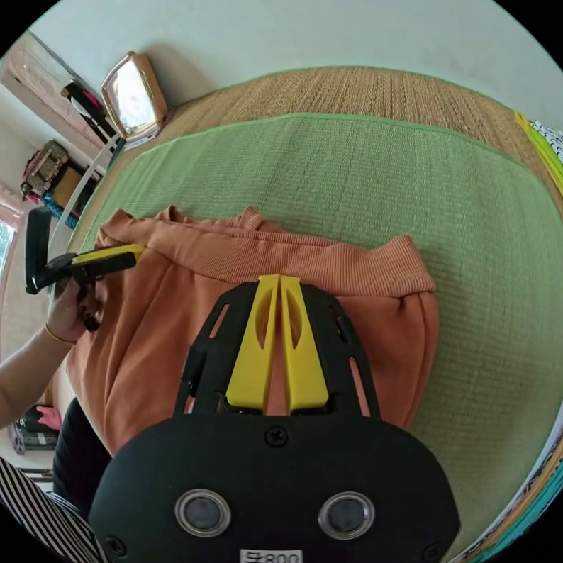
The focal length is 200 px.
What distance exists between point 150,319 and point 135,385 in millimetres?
86

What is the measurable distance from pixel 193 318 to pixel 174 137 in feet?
1.931

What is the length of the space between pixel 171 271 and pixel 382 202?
0.282 m

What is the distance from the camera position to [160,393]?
180 mm

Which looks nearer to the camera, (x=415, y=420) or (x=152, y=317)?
(x=415, y=420)

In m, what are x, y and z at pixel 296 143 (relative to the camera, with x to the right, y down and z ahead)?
(0.025, -0.224, 0.279)

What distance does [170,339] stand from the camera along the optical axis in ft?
0.686

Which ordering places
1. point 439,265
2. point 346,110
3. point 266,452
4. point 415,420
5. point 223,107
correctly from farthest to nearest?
point 223,107 → point 346,110 → point 439,265 → point 415,420 → point 266,452

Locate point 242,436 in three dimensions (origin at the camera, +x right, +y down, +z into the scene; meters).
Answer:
(-0.010, 0.042, 0.044)

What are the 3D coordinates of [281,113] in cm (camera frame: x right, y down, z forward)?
(0.0, -34.5, 32.4)

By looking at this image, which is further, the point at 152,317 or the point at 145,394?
the point at 152,317

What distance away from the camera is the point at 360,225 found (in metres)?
0.211

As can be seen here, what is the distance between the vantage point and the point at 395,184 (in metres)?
0.209

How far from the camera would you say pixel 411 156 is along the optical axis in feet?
0.693

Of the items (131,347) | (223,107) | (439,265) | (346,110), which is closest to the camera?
(439,265)

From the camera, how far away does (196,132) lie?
0.415 meters

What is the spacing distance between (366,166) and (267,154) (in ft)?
0.531

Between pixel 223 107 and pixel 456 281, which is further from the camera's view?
pixel 223 107

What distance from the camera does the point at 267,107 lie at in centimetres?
34.9

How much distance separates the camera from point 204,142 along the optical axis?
37.9cm

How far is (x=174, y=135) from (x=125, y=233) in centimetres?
41.0

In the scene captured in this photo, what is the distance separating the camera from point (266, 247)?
0.684 feet

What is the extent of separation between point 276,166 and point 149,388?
1.133 feet
